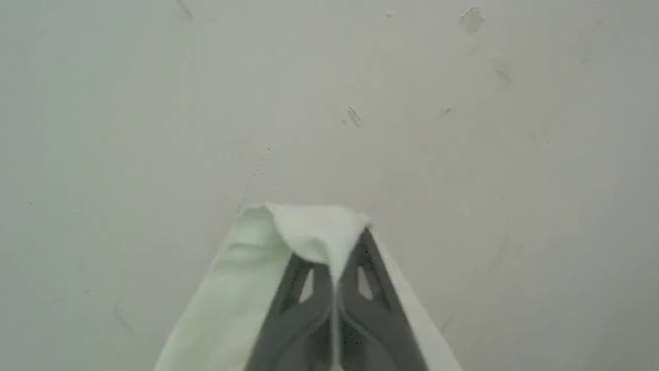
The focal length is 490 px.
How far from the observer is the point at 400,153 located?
35.3cm

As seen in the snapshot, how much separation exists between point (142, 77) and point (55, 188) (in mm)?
94

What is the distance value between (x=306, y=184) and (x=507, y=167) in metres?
0.15

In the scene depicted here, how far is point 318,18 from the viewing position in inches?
12.37

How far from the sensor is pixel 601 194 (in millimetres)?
394

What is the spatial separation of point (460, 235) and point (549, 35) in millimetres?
163

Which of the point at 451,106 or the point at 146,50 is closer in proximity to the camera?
the point at 146,50

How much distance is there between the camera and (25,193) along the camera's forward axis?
0.32 metres

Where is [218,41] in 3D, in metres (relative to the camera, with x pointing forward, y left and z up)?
(0.307, 0.069, 0.090)

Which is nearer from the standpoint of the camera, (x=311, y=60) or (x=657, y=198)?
(x=311, y=60)

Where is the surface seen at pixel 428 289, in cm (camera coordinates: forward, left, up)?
(39.7, -7.9, -8.4)

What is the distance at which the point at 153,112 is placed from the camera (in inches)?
12.44

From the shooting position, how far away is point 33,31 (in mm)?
289

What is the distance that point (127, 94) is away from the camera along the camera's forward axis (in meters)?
0.31

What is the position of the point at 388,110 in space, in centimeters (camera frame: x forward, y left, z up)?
(34.2, -4.1, 5.2)

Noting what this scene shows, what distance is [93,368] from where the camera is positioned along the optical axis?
1.250ft

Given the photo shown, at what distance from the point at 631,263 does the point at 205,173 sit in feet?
1.21

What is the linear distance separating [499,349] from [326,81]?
0.929 feet

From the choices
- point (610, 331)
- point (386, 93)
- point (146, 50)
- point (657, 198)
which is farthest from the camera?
point (610, 331)

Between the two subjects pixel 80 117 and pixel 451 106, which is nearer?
pixel 80 117

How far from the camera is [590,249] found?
0.41m

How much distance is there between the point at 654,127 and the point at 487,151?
15.0 cm

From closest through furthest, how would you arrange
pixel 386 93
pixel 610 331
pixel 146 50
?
pixel 146 50
pixel 386 93
pixel 610 331
